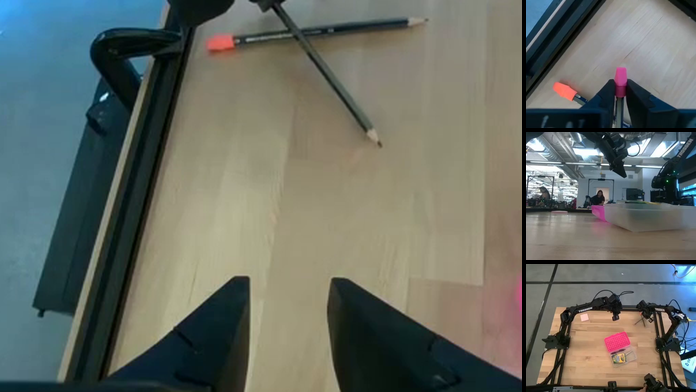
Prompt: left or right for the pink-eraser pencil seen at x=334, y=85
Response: right

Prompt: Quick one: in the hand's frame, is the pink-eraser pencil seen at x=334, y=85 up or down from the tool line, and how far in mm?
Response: up by 39

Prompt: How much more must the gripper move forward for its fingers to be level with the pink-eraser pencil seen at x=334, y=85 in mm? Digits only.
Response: 262

